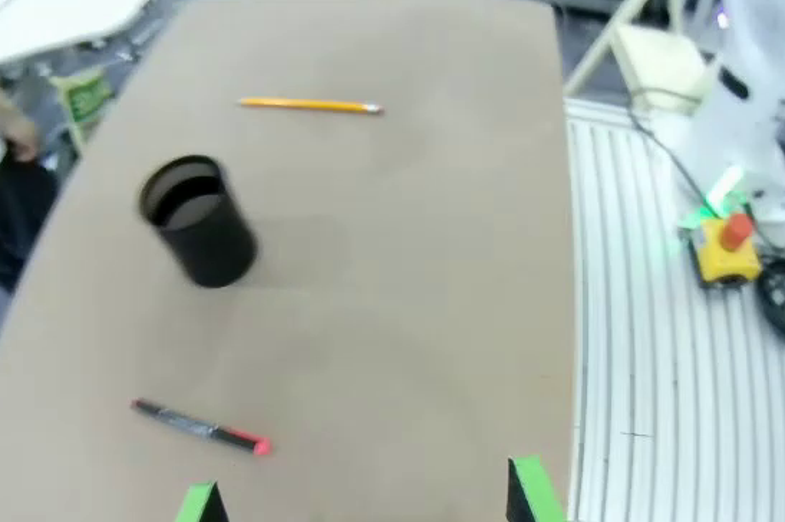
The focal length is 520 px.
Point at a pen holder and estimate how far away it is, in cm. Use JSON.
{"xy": [198, 222], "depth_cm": 40.6}
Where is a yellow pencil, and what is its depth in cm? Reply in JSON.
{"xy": [310, 105], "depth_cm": 57.5}
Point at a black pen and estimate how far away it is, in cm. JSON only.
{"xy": [198, 425], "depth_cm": 43.1}
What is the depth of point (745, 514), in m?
0.471
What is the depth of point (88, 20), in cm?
76.2
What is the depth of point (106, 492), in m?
0.422
